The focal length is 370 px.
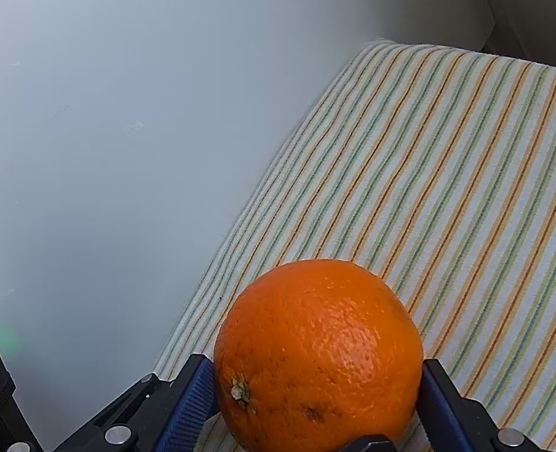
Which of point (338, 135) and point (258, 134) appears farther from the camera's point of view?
point (258, 134)

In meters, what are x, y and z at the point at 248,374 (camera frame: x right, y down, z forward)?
(-0.008, 0.038, 0.089)

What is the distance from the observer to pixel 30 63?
0.402ft

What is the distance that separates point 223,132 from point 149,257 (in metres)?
0.079

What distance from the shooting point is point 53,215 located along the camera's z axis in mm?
154

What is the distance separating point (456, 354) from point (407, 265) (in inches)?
1.53

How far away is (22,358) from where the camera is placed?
0.159 metres

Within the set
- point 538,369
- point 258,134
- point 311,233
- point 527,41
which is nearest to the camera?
point 538,369

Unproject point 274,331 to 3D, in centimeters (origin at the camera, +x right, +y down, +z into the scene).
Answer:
(-0.1, 2.6, 8.8)

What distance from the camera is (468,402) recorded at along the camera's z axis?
0.078m

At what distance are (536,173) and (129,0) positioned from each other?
189 mm

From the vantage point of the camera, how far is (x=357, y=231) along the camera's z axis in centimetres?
15.1

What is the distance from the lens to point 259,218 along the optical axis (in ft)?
0.635

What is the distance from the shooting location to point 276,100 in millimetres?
204

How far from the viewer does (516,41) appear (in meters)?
0.292

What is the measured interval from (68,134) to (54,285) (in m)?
0.077

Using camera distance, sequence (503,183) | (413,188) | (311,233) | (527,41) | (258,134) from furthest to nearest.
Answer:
(527,41), (258,134), (311,233), (413,188), (503,183)

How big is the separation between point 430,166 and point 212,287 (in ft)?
0.419

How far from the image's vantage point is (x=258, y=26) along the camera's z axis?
17.9 centimetres

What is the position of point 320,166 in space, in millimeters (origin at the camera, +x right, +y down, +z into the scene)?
(21, -30, 181)

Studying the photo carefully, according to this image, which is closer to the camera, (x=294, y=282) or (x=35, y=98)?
(x=294, y=282)

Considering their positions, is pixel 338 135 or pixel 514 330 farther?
pixel 338 135

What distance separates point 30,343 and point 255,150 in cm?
17.1
